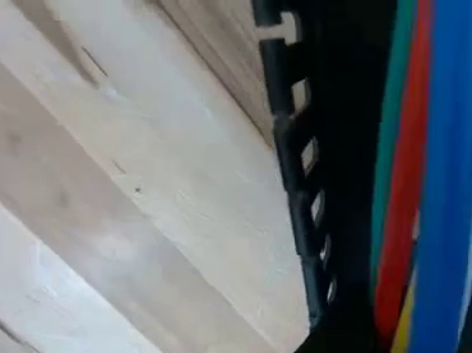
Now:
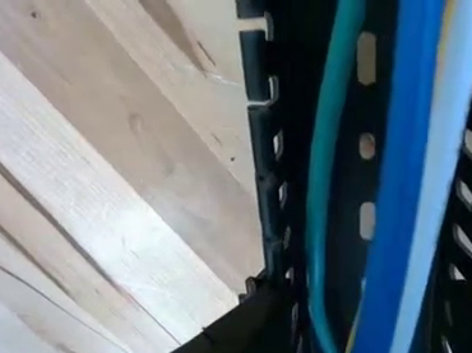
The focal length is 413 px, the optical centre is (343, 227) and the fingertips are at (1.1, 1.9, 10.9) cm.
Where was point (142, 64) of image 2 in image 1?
[18, 74]
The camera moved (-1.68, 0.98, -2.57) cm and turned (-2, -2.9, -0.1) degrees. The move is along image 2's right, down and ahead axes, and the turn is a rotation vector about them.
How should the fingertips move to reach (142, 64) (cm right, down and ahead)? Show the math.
In image 1: (18, 74)
Lens distortion: small
With the camera's turn undone = (18, 74) rotated by (2, 2.9, 0.1) degrees = (47, 63)
Disparity in x = 47 - 142 = -95 px
Pixels from centre = 47 - 343 = -296 px
Depth = (focal length · move right - pixels from centre · move ahead) / disparity = (413 · (-1.68) - (-296) · (-2.57)) / (-95) = (-693.84 - 760.72) / (-95) = -1454.56 / (-95) = 15.3 cm
Right of the camera = (x - centre x) · depth / focal length = (142 - 343) · 15.3 / 413 = -7.4 cm
Down from the camera = (y - centre y) · depth / focal length = (64 - 227) · 15.3 / 413 = -6.0 cm
From the fingertips = (right, down, depth) - fingertips = (-7.4, -6.0, 15.3) - (1.1, 1.9, 10.9) = (-8.5, -7.9, 4.4) cm
Would closing now pinch that exact spot? no
